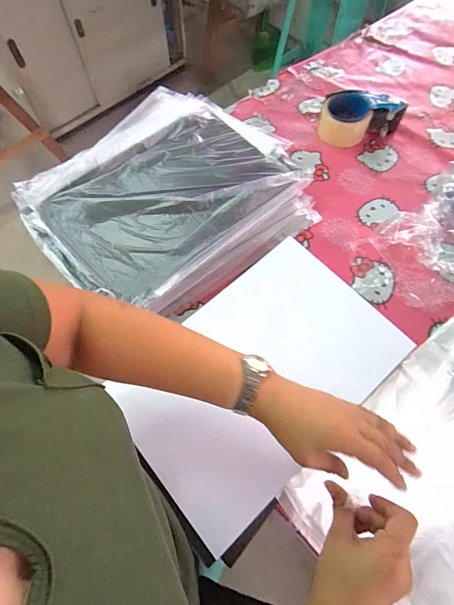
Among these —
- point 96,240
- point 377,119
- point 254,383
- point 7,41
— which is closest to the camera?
point 254,383

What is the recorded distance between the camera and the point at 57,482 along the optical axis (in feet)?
0.627

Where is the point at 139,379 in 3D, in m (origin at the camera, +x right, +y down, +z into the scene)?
(-0.092, 0.080, 0.358)

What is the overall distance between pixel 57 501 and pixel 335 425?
0.780ft

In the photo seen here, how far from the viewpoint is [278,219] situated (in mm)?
596

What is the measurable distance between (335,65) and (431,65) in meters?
0.228

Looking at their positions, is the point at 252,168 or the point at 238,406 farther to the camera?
the point at 252,168

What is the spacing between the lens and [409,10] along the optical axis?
87.9 centimetres

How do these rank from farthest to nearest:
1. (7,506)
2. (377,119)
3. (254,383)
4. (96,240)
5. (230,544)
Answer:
(377,119) → (96,240) → (230,544) → (254,383) → (7,506)

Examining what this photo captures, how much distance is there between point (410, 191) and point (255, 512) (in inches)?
24.04

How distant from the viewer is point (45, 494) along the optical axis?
183 millimetres

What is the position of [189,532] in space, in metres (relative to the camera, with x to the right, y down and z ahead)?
(-0.044, 0.268, 0.398)

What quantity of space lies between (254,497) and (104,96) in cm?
188.1

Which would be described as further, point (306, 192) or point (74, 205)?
point (306, 192)

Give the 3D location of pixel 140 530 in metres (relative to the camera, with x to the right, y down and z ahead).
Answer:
(-0.054, 0.142, 0.213)

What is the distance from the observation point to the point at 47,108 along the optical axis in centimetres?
163.7

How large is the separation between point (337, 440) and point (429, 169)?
0.603 metres

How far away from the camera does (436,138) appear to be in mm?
699

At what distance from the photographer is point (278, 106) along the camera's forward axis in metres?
0.758

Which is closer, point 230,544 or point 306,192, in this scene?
point 230,544

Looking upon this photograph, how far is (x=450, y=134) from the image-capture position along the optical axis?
0.699 meters

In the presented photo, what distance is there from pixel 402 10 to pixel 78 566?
4.115 ft

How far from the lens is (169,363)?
1.156ft
